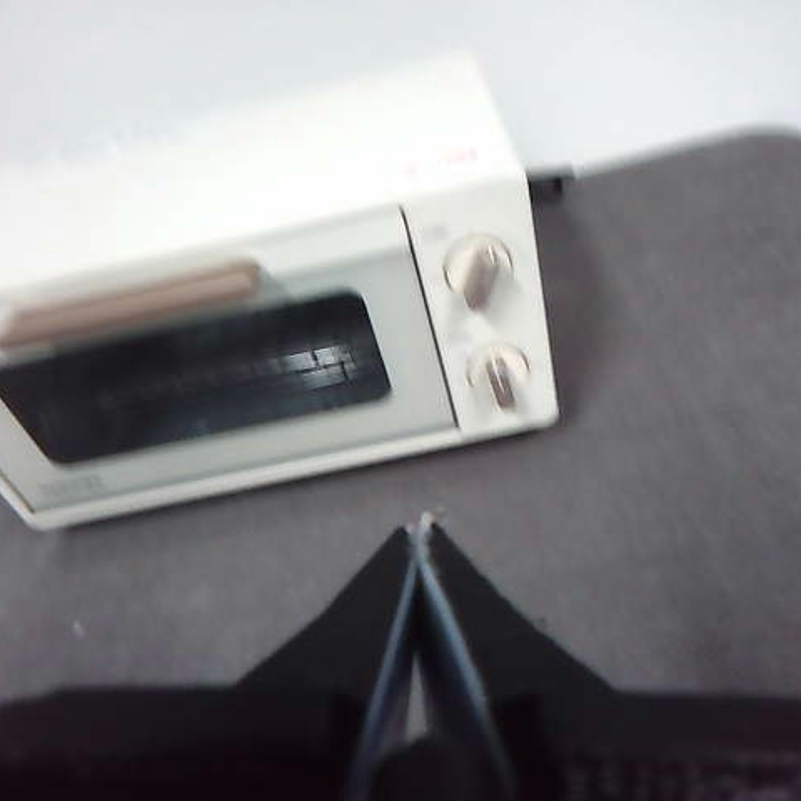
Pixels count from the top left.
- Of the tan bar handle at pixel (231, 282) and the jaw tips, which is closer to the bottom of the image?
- The jaw tips.
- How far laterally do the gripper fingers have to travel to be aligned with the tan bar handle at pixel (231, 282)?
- Left by 9.6 centimeters.
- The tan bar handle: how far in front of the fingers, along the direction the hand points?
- 25.8 centimeters.
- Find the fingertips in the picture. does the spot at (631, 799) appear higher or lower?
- Lower.
